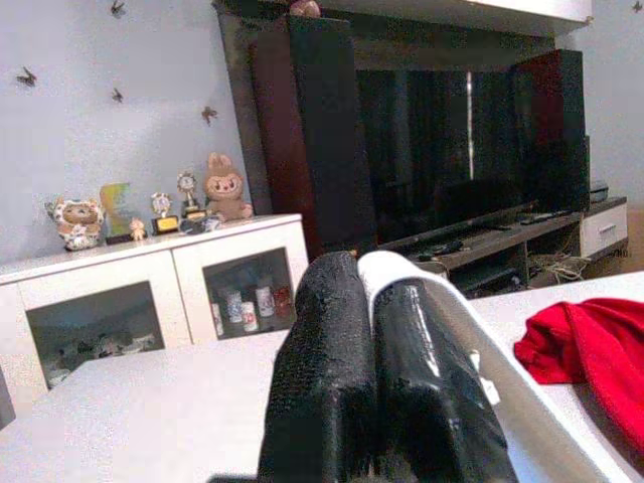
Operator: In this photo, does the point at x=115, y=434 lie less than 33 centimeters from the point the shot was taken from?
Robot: No.
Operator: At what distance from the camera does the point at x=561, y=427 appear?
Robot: Approximately 9.4 centimeters.
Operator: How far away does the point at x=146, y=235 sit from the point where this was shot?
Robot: Approximately 126.1 centimeters.
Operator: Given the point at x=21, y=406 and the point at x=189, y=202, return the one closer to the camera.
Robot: The point at x=21, y=406.
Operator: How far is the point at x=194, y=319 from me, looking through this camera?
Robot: Approximately 107.3 centimeters.
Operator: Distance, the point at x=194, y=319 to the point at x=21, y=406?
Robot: Approximately 39.7 centimeters.
